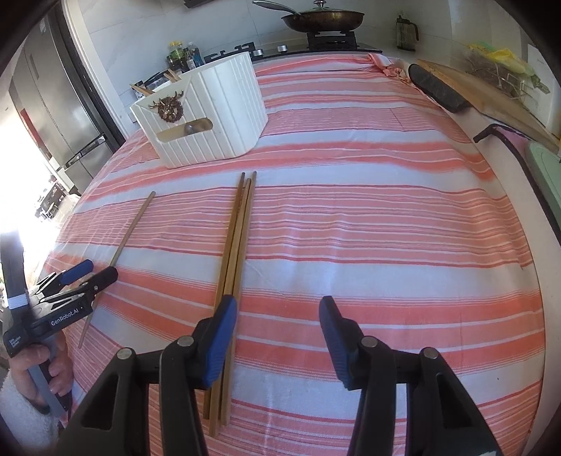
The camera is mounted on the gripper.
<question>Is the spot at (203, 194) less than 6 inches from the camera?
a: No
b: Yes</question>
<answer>a</answer>
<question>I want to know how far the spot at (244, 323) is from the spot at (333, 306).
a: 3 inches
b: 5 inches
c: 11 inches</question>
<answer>a</answer>
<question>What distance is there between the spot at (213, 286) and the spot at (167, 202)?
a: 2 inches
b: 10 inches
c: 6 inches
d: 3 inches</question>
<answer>c</answer>
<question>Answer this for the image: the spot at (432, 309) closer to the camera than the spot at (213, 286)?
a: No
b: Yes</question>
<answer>b</answer>
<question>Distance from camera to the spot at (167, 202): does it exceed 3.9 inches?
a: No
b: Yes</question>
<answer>b</answer>
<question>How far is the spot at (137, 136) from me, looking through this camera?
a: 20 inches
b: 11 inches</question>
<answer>a</answer>
